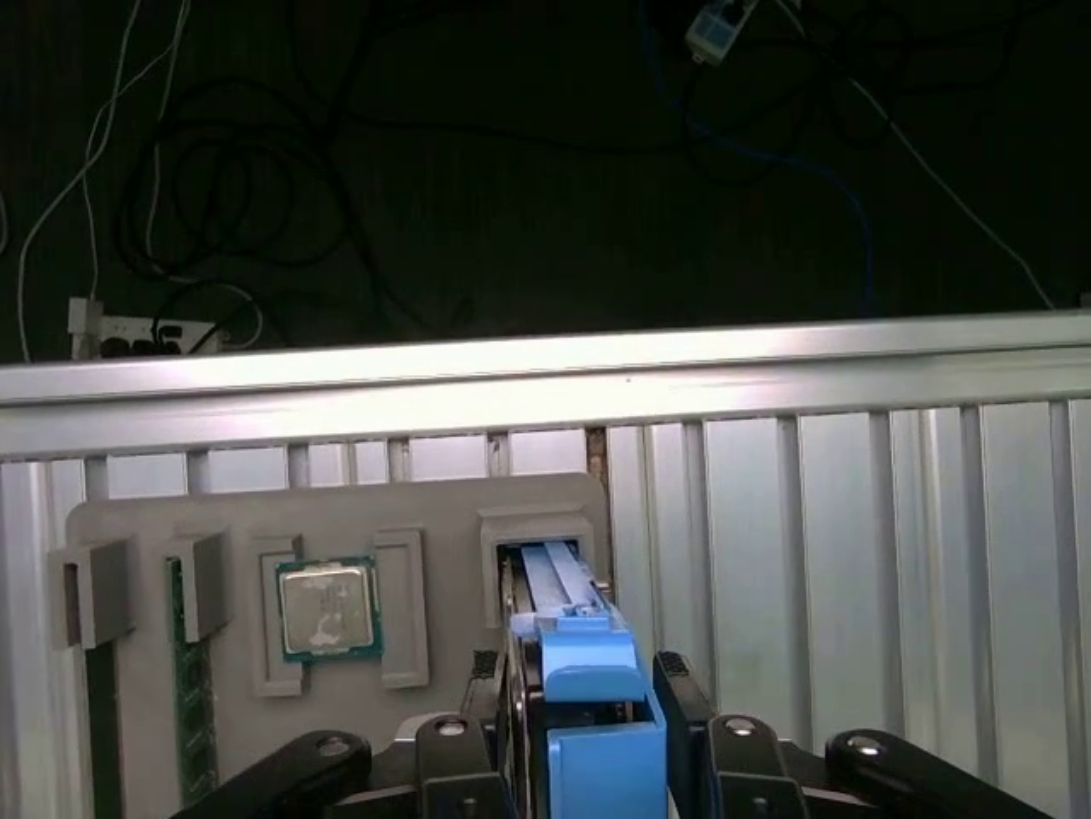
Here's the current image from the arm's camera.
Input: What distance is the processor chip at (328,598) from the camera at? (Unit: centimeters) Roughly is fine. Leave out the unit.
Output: 25
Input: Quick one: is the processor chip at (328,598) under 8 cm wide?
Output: yes
